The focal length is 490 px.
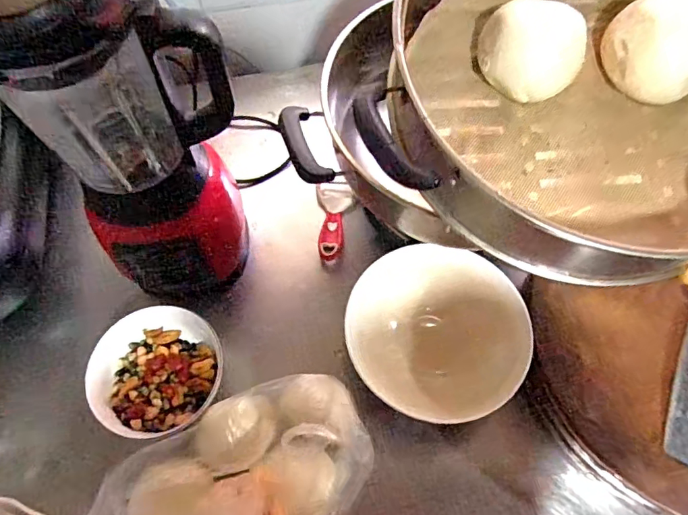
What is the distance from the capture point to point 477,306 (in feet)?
2.015

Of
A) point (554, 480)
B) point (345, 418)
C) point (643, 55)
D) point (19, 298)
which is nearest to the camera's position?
point (643, 55)

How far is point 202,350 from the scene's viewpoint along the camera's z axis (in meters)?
0.610

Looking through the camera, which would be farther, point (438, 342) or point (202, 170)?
point (438, 342)

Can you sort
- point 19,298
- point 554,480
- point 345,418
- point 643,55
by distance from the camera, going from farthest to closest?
point 19,298 → point 554,480 → point 345,418 → point 643,55

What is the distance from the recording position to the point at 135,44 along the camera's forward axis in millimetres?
377

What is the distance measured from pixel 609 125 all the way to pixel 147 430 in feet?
1.896

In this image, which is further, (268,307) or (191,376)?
(268,307)

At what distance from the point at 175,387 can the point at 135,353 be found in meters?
0.072

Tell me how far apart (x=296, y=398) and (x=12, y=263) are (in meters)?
0.437

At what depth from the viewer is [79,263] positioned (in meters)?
0.766

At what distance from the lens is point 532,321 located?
0.595 m

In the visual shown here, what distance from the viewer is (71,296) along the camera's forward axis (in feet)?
2.466

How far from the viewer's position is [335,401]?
53.1 cm

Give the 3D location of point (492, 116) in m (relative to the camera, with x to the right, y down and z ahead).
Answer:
(0.134, -0.127, 0.444)

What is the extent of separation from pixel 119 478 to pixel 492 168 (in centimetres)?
47.5

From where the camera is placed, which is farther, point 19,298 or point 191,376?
point 19,298

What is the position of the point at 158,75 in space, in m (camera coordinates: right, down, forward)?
(-0.155, -0.152, 0.409)

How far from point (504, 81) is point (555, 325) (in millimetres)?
315

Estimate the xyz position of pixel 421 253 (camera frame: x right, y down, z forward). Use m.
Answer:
(0.098, -0.006, 0.623)

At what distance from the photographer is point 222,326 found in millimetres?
724

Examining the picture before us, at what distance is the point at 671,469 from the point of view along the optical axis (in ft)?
1.730

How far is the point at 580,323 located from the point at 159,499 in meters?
0.517
